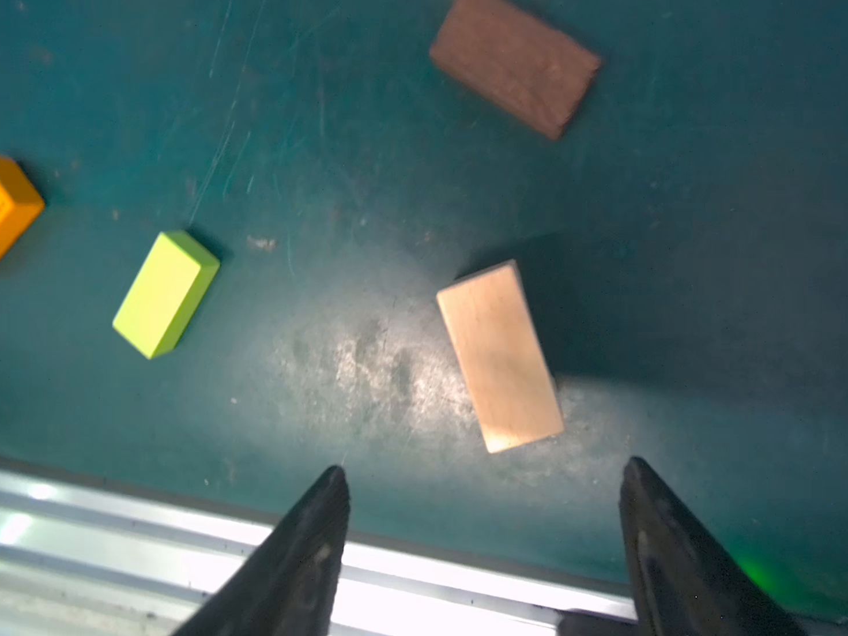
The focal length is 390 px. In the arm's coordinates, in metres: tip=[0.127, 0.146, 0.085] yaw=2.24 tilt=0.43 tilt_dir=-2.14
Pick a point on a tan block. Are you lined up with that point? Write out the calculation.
Tan block: pixel (500, 357)
Spot straight below the gripper: (490, 400)
Gap right in the image ≈ 0.005 m
Gap up in the image ≈ 0.015 m
Image right, in the arm's axes = (cos(yaw), sin(yaw)) = (cos(2.24), sin(2.24)) = (-0.620, 0.784)
Image up, in the arm's axes = (-sin(yaw), cos(yaw)) = (-0.784, -0.620)
Move = gap right · image right + gap up · image up = 0.005 · (-0.620, 0.784) + 0.015 · (-0.784, -0.620) = (-0.015, -0.005) m
Target = tip + move = (0.127, 0.146) + (-0.015, -0.005) = (0.112, 0.141) m
Length of the move = √((-0.015)² + (-0.005)²) = 0.016 m
Lined up (within 0.02 m)? 0.016 < 0.02, so yes
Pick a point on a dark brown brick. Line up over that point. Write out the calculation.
Dark brown brick: pixel (513, 58)
Spot straight below the gripper: (490, 400)
Gap right in the image ≈ 0.009 m
Gap up in the image ≈ 0.119 m
Image right, in the arm's axes = (cos(yaw), sin(yaw)) = (cos(2.24), sin(2.24)) = (-0.620, 0.784)
Image up, in the arm's axes = (-sin(yaw), cos(yaw)) = (-0.784, -0.620)
Move = gap right · image right + gap up · image up = 0.009 · (-0.620, 0.784) + 0.119 · (-0.784, -0.620) = (-0.099, -0.067) m
Target = tip + move = (0.127, 0.146) + (-0.099, -0.067) = (0.028, 0.079) m
Length of the move = √((-0.099)² + (-0.067)²) = 0.120 m
Lined up before the move (within 0.02 m)? 0.120 ≥ 0.02, so no
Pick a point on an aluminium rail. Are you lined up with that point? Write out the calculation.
Aluminium rail: pixel (98, 513)
Spot straight below the gripper: (490, 400)
Gap right in the image ≈ -0.213 m
Gap up in the image ≈ -0.081 m
Image right, in the arm's axes = (cos(yaw), sin(yaw)) = (cos(2.24), sin(2.24)) = (-0.620, 0.784)
Image up, in the arm's axes = (-sin(yaw), cos(yaw)) = (-0.784, -0.620)
Move = gap right · image right + gap up · image up = -0.213 · (-0.620, 0.784) + (-0.081) · (-0.784, -0.620) = (0.196, -0.117) m
Target = tip + move = (0.127, 0.146) + (0.196, -0.117) = (0.323, 0.029) m
Length of the move = √(0.196² + (-0.117)²) = 0.228 m
Lined up (within 0.02 m)? 0.228 ≥ 0.02, so no
